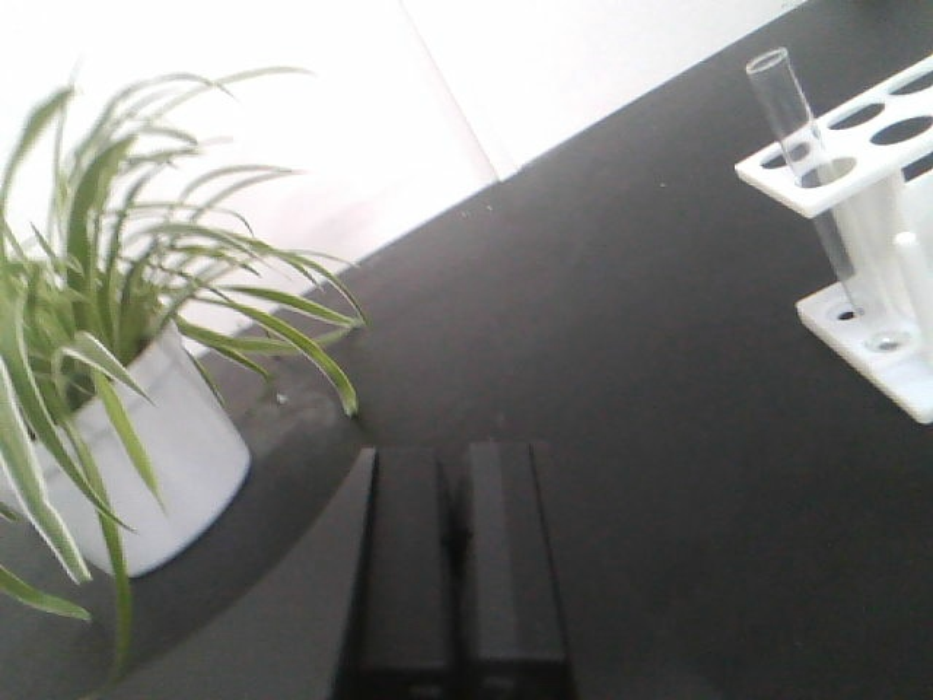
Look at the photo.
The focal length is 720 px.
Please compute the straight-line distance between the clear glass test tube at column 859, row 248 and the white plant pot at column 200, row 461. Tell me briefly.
My estimate is 44.8 cm.
